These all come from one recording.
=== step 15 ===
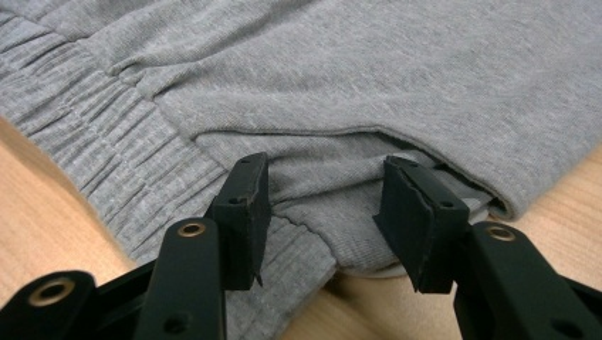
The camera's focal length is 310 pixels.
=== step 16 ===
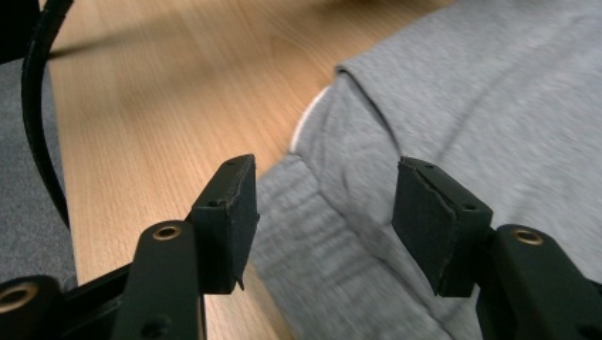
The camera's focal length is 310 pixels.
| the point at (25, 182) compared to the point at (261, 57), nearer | the point at (261, 57) |
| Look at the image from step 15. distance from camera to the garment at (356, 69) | 12.9 centimetres |
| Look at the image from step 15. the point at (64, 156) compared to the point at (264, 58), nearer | the point at (64, 156) |
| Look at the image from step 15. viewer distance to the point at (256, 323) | 8.6 centimetres |
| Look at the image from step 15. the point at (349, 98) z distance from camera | 11.9 centimetres |
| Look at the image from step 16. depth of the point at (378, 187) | 14.4 centimetres |
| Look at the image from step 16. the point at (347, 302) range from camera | 11.8 centimetres |
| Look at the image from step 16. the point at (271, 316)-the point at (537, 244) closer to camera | the point at (537, 244) |
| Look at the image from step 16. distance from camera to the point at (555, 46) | 19.4 centimetres |
